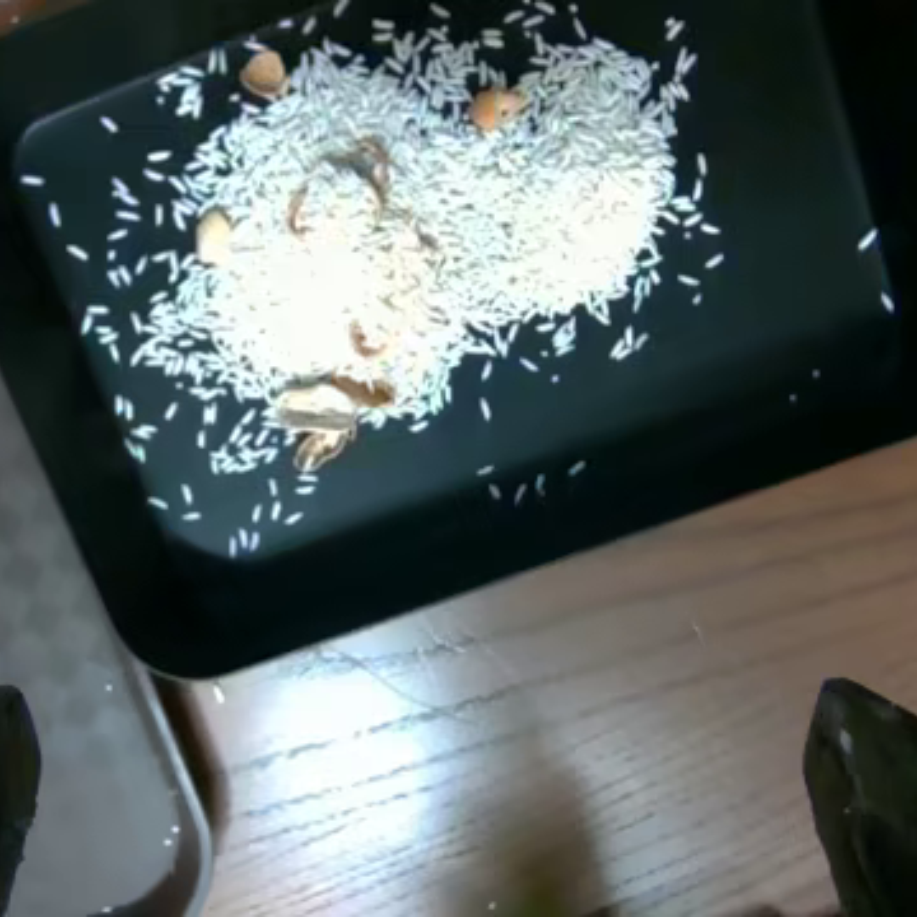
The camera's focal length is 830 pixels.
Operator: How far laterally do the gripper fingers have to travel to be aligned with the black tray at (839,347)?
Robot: 13.8 centimeters to the right.
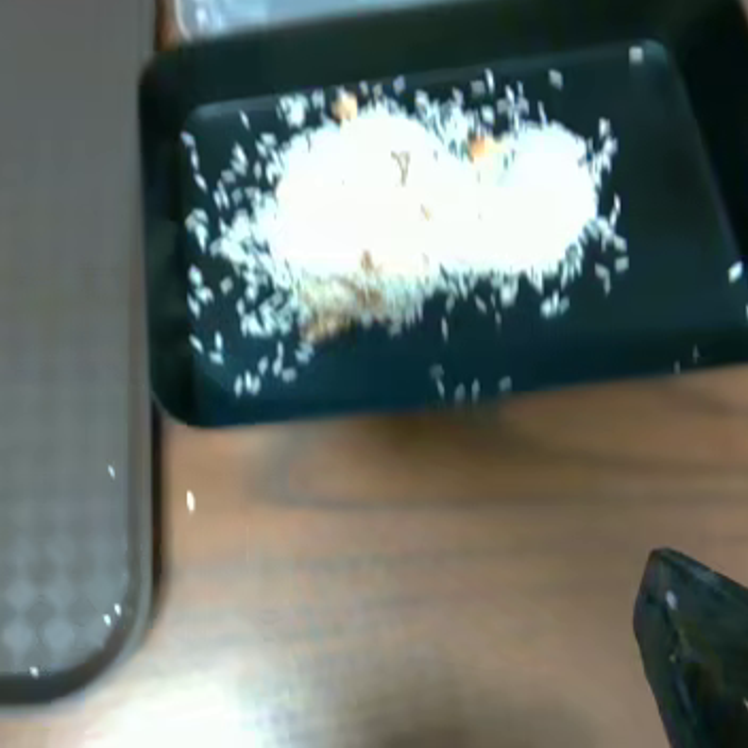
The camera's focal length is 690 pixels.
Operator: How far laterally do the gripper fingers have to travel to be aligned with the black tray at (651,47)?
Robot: 17.8 centimeters to the right.
